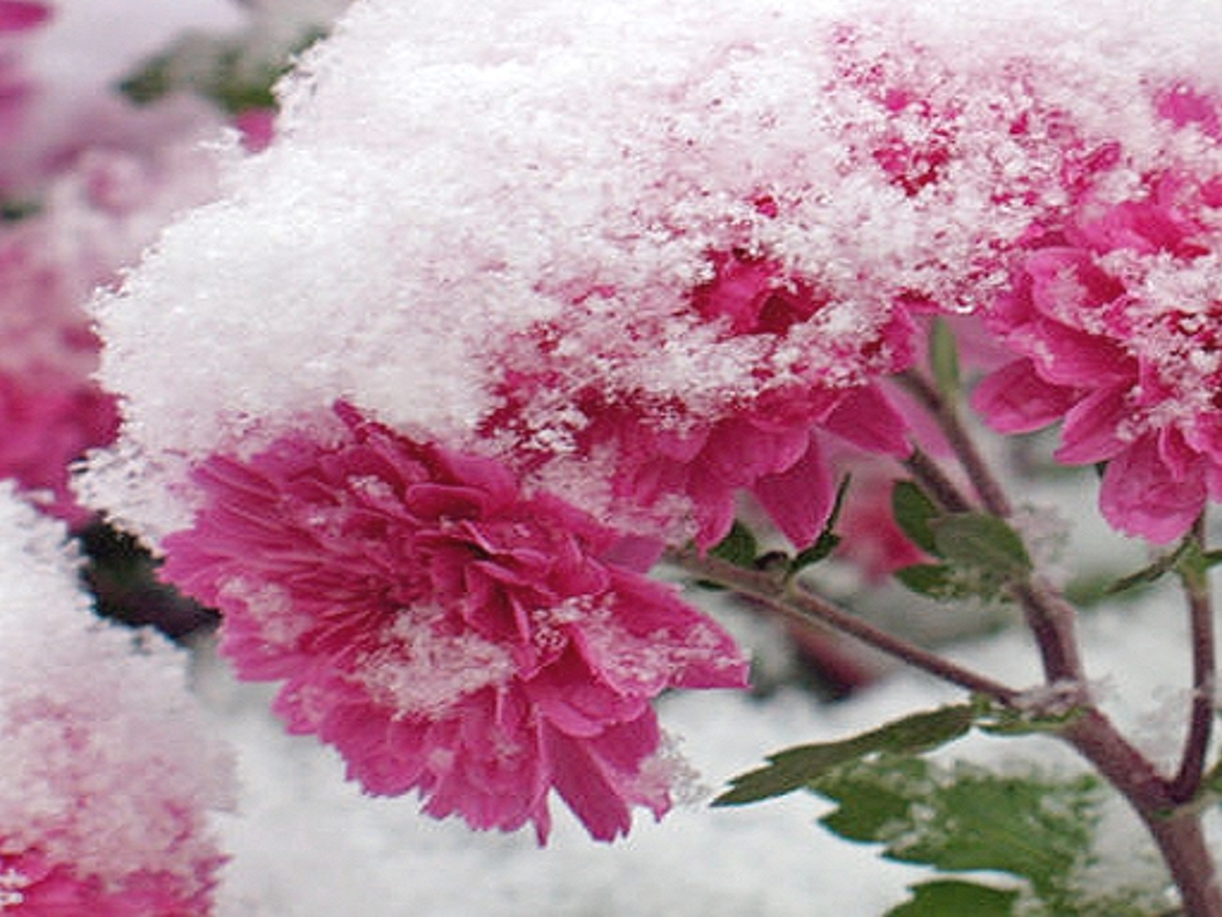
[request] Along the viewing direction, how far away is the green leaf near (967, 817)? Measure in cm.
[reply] 33.1 cm
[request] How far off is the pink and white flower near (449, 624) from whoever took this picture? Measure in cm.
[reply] 27.4 cm
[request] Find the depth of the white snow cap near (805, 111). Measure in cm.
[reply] 27.2 cm
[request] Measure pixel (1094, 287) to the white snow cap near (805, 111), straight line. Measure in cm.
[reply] 2.9 cm
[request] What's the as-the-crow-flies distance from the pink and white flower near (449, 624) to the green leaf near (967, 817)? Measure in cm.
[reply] 7.8 cm
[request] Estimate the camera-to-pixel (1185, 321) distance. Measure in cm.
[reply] 27.0 cm
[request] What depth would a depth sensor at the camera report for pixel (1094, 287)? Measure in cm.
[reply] 27.1 cm
